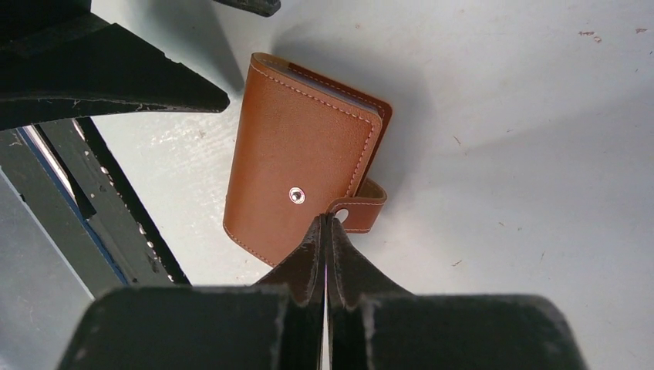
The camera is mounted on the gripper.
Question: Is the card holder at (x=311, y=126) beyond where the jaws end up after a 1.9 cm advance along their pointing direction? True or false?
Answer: True

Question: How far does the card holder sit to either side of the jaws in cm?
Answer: Roughly 0.6 cm to the left for the card holder.

